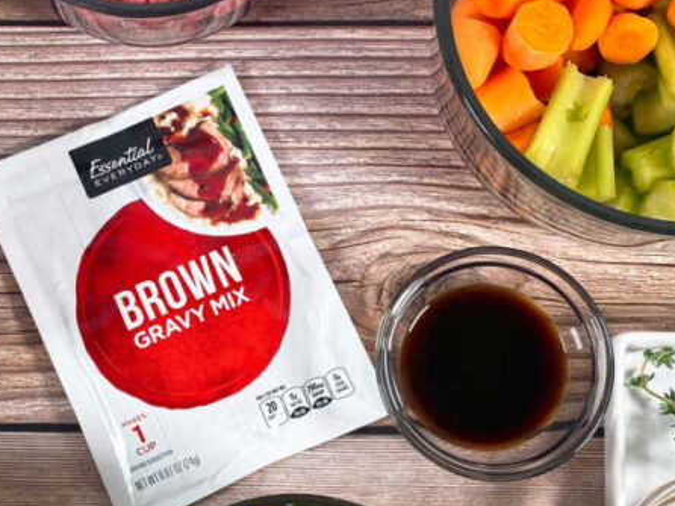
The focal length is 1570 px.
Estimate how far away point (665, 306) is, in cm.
59.2
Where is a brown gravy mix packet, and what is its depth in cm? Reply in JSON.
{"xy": [179, 297], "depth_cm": 58.9}
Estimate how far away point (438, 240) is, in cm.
59.5
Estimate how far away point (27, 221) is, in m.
0.59
